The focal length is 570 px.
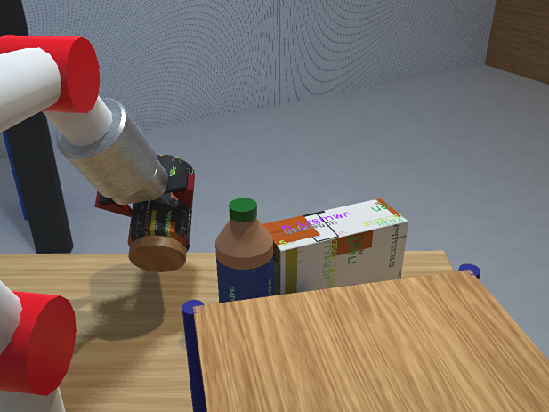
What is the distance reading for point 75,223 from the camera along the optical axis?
94.64 inches

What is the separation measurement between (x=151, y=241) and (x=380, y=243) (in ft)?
0.871

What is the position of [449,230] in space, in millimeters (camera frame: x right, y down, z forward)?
(710, 101, 2344)

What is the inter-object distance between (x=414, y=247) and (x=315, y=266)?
5.438ft

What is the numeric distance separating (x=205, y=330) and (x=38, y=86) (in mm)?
227

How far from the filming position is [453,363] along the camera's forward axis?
11.12 inches

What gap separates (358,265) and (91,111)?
0.351 meters

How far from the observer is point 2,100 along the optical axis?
350 mm

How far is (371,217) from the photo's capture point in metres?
0.688

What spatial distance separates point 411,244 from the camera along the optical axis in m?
2.259

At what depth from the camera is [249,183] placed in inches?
106.94

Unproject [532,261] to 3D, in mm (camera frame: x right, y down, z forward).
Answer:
(959, 205, 2157)

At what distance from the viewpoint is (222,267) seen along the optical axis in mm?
621

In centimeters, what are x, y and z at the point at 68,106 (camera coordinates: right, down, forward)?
(-17.1, -8.3, 47.2)

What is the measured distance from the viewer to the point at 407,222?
682 mm

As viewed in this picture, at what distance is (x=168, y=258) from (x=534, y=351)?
0.431 m

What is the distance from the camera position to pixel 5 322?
330 mm

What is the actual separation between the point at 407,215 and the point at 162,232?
1.947 metres
